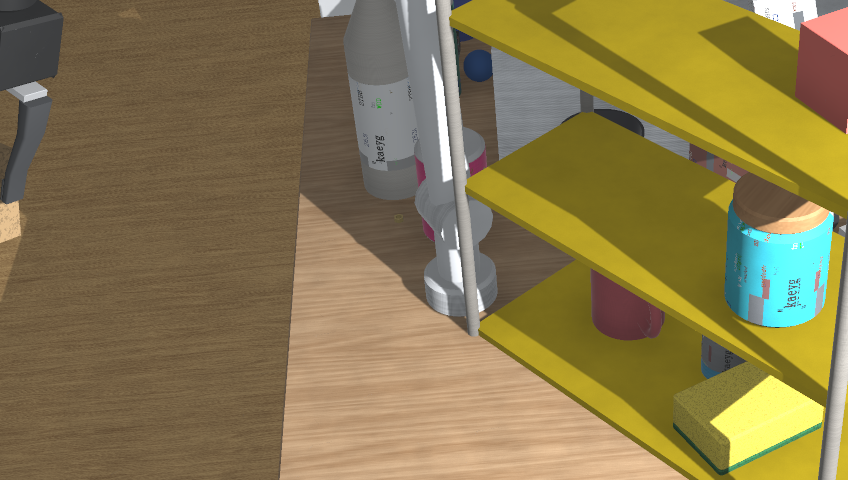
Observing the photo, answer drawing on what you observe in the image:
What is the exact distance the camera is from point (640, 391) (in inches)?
50.87

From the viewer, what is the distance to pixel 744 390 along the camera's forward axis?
4.017ft

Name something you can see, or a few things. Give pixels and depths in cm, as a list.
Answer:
- jar (775, 254): 103.9 cm

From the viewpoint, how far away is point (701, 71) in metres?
1.068

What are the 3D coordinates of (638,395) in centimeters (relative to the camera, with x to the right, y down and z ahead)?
(19.5, 14.2, 128.8)

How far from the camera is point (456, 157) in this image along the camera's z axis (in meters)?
1.255

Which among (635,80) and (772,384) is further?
(772,384)

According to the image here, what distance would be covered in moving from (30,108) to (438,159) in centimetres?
40.1

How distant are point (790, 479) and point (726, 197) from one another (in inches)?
9.68

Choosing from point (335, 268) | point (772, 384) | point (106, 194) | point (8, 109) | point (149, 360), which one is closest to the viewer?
point (772, 384)

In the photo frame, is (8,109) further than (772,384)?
Yes

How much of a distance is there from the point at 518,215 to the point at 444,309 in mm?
204

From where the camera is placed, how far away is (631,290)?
1.150 m

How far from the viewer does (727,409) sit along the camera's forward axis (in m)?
1.208

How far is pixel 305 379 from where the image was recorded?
1359 mm

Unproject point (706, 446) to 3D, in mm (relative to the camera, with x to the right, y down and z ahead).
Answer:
(241, 176, 1205)

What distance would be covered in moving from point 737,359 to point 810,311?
19.8 centimetres

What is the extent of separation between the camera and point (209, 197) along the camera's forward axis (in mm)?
3006
